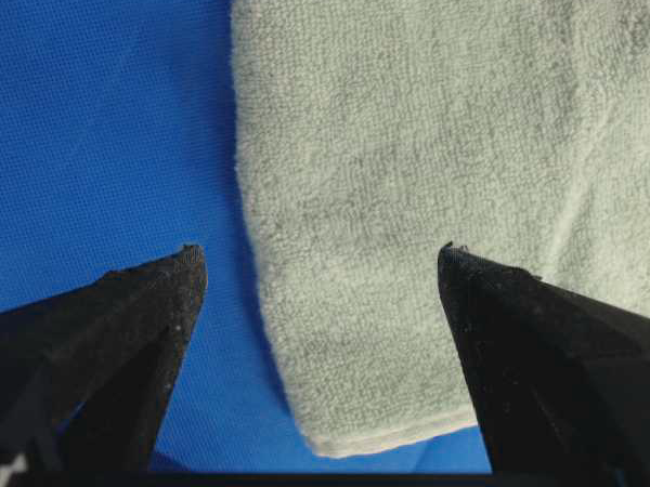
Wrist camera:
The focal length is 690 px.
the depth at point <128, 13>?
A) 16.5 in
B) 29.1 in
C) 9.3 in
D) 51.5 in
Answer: C)
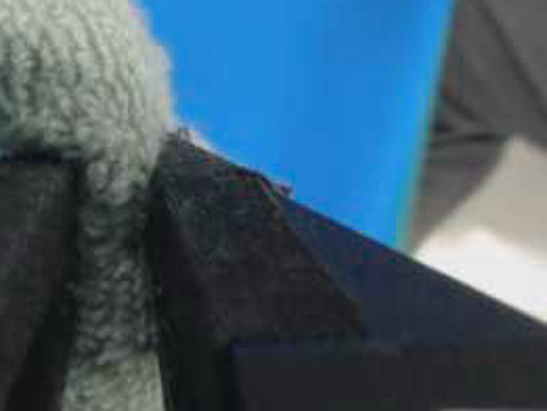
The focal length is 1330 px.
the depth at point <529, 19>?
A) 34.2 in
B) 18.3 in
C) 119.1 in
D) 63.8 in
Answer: A)
